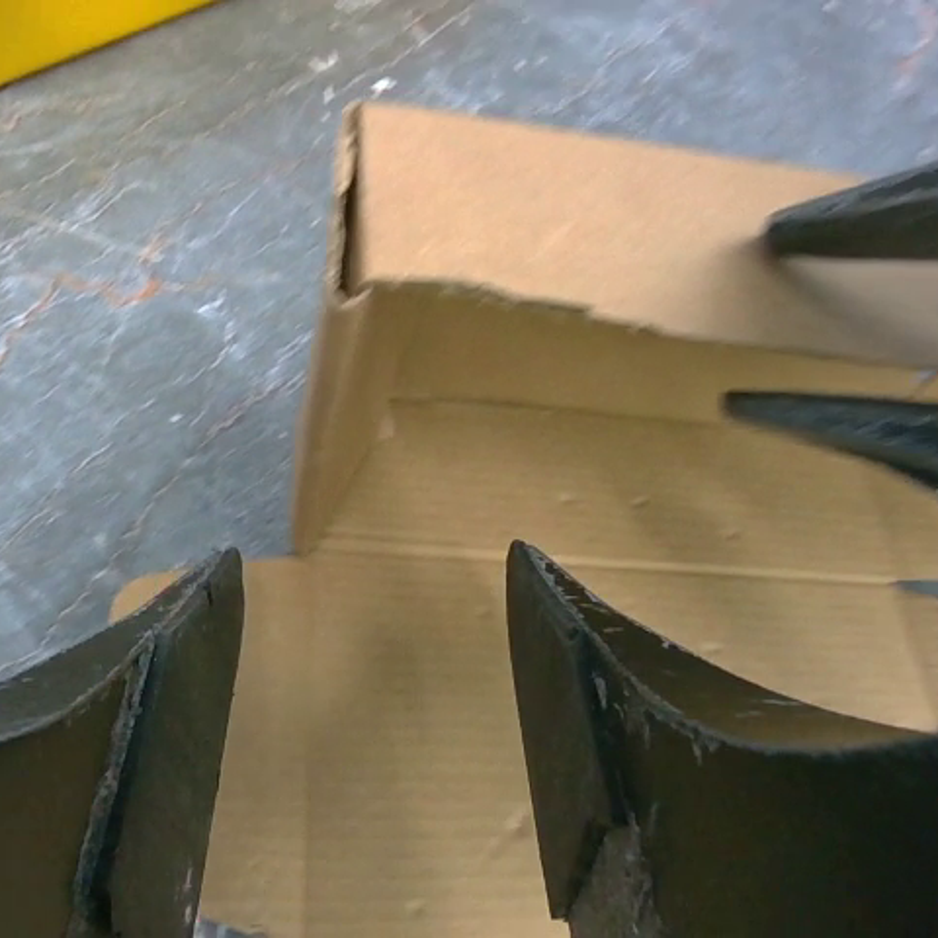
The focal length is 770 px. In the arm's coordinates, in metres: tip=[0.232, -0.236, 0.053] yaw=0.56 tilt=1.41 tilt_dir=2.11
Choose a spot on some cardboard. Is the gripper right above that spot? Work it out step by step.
Cardboard: at (550, 298)
Spot straight below the gripper: (346, 642)
Error right in the image: about 0.024 m
Error up in the image: about 0.032 m
Image right, in the arm's axes = (cos(yaw), sin(yaw)) = (cos(0.56), sin(0.56)) = (0.847, 0.531)
Image up, in the arm's axes = (-sin(yaw), cos(yaw)) = (-0.531, 0.847)
Move = error right * image right + error up * image up = 0.024 * (0.847, 0.531) + 0.032 * (-0.531, 0.847) = (0.003, 0.040) m
Target = tip + move = (0.232, -0.236) + (0.003, 0.040) = (0.235, -0.196) m
Distance to move = sqrt(0.003^2 + 0.040^2) = 0.040 m
Lined up (within 0.02 m)? 0.040 >= 0.02, so no
